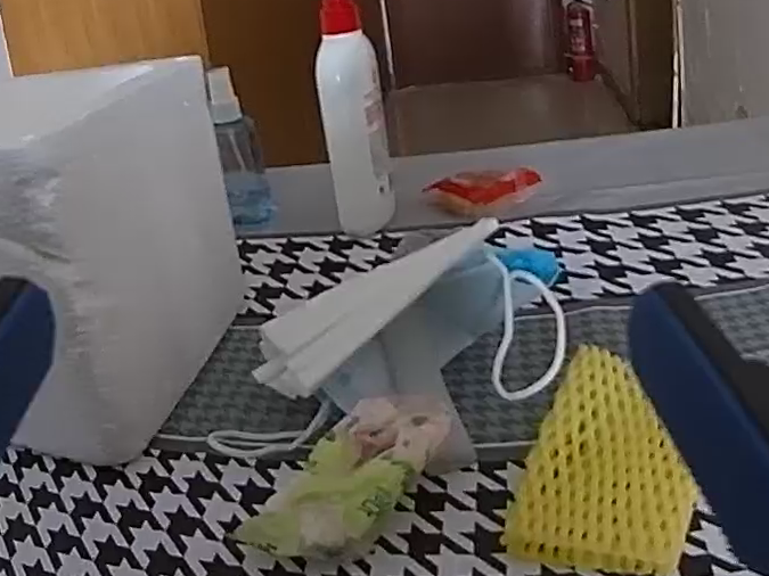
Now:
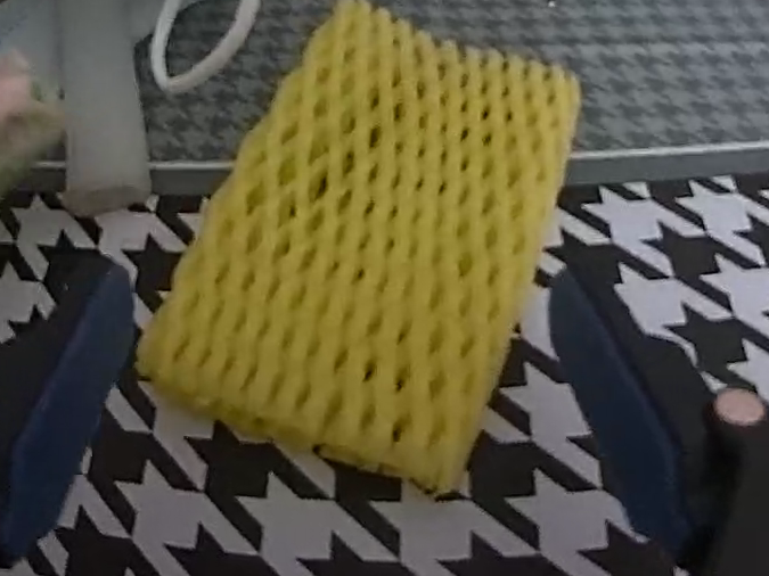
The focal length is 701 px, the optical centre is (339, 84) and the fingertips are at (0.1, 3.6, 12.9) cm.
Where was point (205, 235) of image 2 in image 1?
[531, 473]
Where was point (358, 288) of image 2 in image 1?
[616, 489]
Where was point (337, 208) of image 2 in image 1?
[597, 455]
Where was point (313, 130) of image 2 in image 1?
[579, 418]
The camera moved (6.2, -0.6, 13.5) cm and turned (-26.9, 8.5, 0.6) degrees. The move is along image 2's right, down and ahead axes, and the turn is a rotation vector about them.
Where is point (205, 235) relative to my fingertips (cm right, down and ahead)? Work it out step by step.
In image 1: (531, 473)
Lens distortion: too large to triangulate
Estimated depth ≈ 14.1 cm
Right of the camera = (x - centre x) * depth / focal length = (205 - 339) * 14.1 / 701 = -2.7 cm
Down from the camera = (y - centre y) * depth / focal length = (235 - 84) * 14.1 / 701 = 3.0 cm
Offset = (right, down, depth) - fingertips = (-2.7, 3.0, 14.1) - (0.1, 3.6, 12.9) = (-2.8, -0.6, 1.2) cm
Would closing now pinch that exact spot? maybe
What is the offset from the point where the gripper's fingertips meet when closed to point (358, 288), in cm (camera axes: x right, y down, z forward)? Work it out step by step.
In image 1: (616, 489)
Lens distortion: too large to triangulate
Estimated depth ≈ 13.0 cm
Right of the camera = (x - centre x) * depth / focal length = (358 - 339) * 13.0 / 701 = 0.4 cm
Down from the camera = (y - centre y) * depth / focal length = (288 - 84) * 13.0 / 701 = 3.8 cm
Offset = (right, down, depth) - fingertips = (0.4, 3.8, 13.0) - (0.1, 3.6, 12.9) = (0.3, 0.2, 0.1) cm
Would closing now pinch that exact spot? yes
